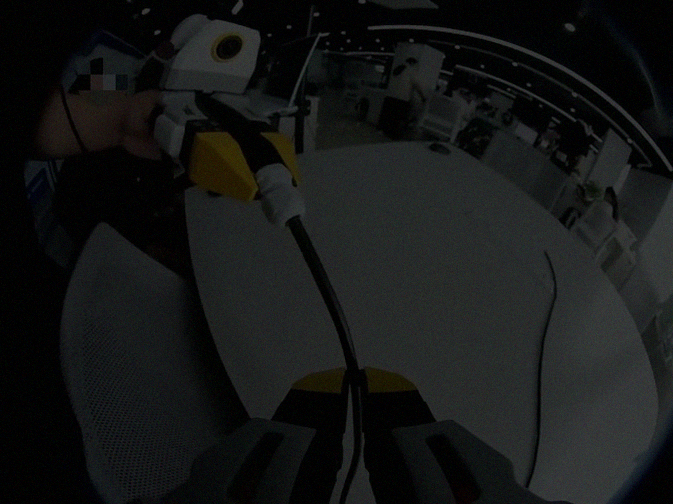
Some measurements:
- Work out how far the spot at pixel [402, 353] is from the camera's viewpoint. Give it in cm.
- About 25.3 cm.
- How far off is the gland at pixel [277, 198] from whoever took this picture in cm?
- About 9.4 cm.
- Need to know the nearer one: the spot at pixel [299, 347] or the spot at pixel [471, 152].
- The spot at pixel [299, 347].
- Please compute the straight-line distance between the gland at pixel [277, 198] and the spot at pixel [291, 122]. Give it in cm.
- About 194.5 cm.
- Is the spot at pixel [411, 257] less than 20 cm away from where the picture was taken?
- No.
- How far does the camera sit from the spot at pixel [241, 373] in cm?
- About 21.1 cm.
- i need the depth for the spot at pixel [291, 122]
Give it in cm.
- About 159.6 cm.
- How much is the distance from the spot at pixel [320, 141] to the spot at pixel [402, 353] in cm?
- About 297.2 cm.
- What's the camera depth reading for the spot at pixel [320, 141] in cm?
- About 264.8 cm.
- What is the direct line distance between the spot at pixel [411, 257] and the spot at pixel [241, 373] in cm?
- About 30.9 cm.
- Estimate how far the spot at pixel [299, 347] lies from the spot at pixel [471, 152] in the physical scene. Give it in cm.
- About 287.1 cm.
